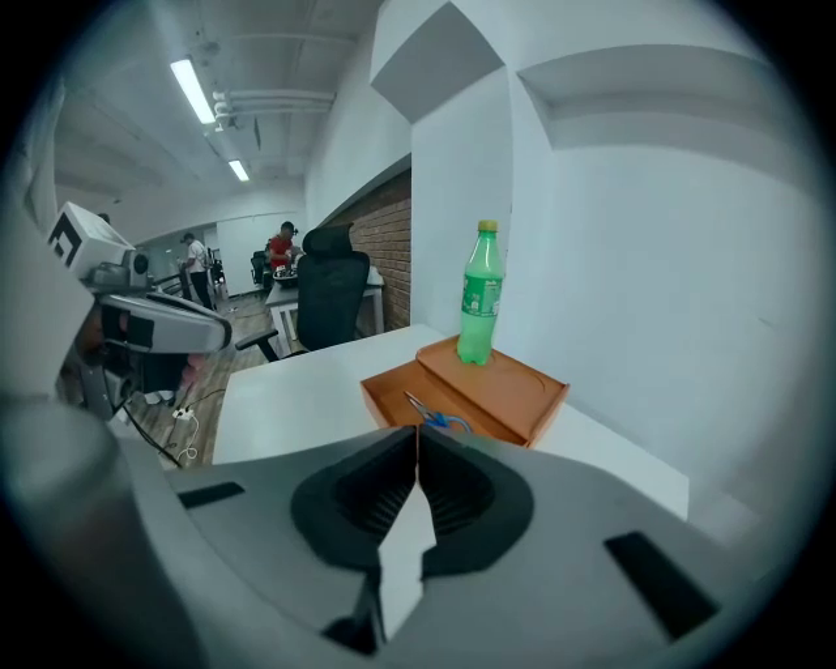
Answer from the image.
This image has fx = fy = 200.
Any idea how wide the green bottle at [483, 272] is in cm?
5.4 cm.
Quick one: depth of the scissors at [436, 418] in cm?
29.8 cm.
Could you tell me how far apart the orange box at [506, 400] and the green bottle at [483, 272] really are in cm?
18.8 cm.
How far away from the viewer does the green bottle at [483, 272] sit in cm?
27.2 cm.
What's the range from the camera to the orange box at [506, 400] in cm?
26.0 cm.
